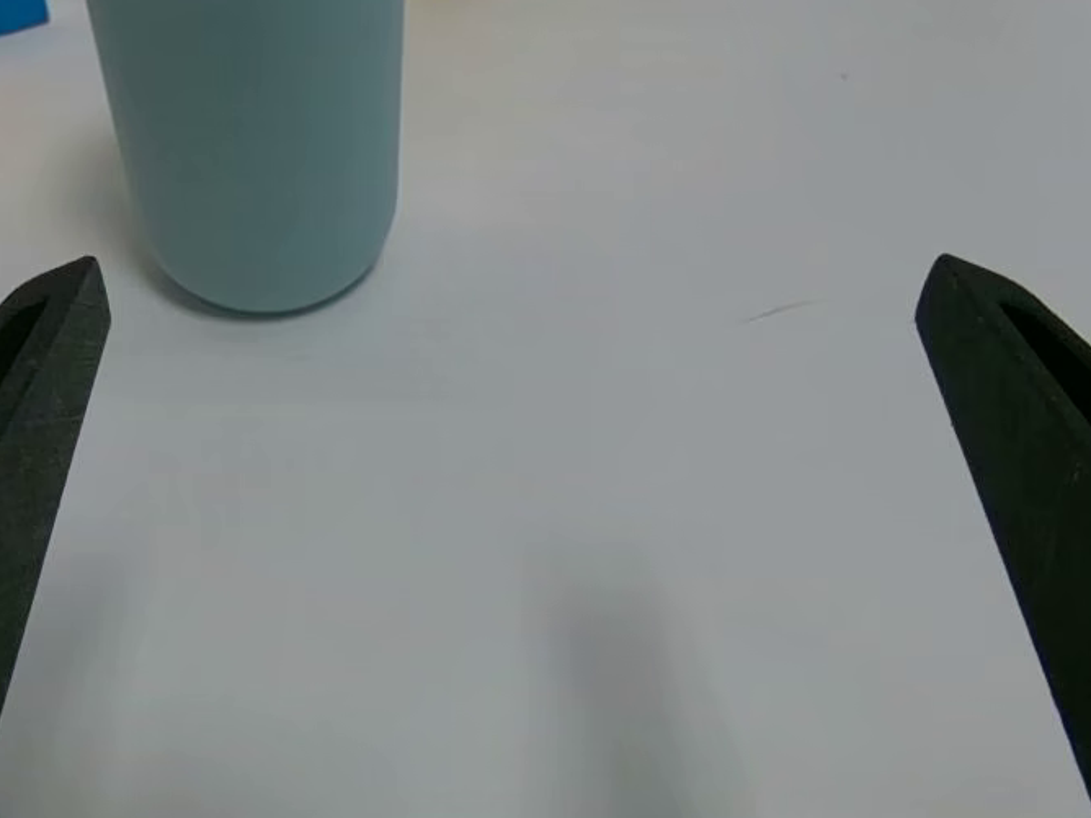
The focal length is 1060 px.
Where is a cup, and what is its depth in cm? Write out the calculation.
Pixel: (247, 53)
Endpoints: (97, 50), (402, 62)
Size in the image = sqrt((402 - 97)^2 + (62 - 50)^2) = 305 px
Actual size ≈ 6.5 cm
Distance = focal length * actual size / size in the image = 1060 * 6.5 / 305 = 22.6 cm
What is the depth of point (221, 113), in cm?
21.8
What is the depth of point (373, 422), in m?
0.24
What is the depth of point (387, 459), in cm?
23.5
